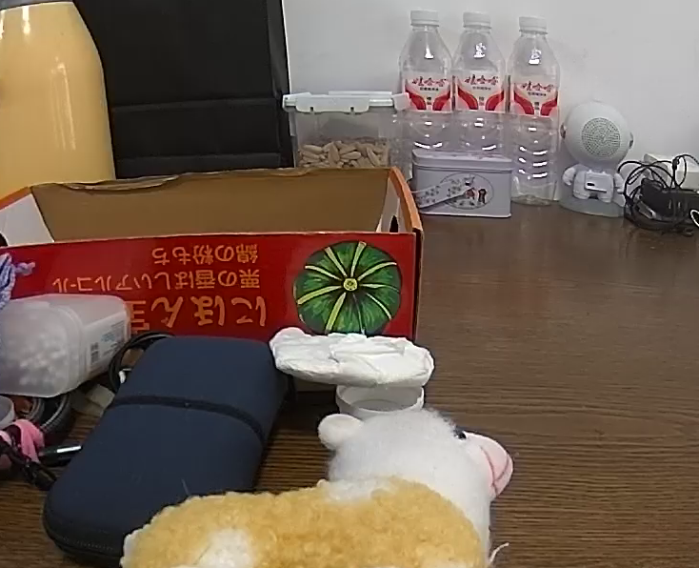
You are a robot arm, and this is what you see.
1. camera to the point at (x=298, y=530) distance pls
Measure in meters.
I'd estimate 0.170m.
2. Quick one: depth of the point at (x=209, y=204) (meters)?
Around 0.610m.
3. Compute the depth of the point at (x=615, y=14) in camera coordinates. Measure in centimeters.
The point at (x=615, y=14) sits about 81.0cm away.
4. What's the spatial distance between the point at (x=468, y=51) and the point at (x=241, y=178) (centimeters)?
Estimated: 37.2cm.
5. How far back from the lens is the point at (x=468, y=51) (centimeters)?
Around 81.7cm.
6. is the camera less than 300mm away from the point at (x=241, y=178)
no
